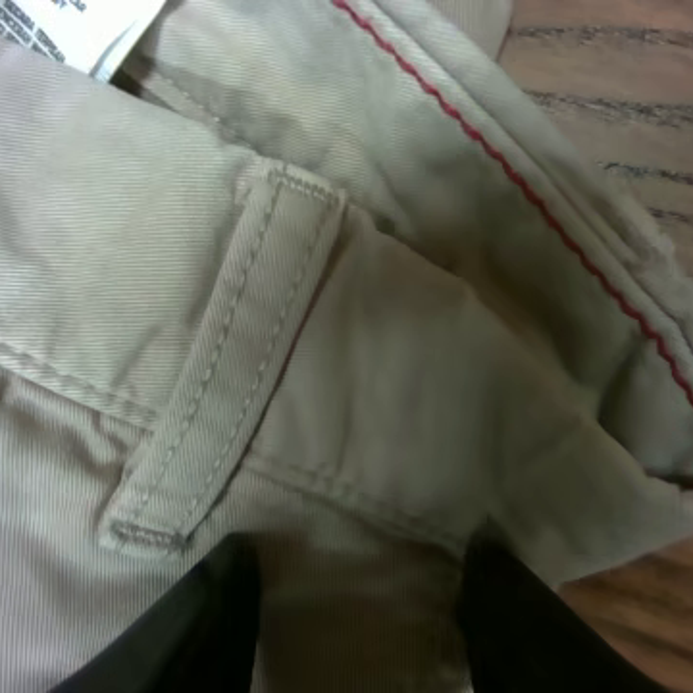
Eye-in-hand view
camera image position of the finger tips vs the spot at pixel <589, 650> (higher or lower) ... higher
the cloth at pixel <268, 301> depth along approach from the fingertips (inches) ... 0.7
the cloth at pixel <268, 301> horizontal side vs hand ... left
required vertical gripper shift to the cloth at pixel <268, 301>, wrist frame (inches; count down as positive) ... -1.5
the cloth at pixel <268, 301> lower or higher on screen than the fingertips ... higher
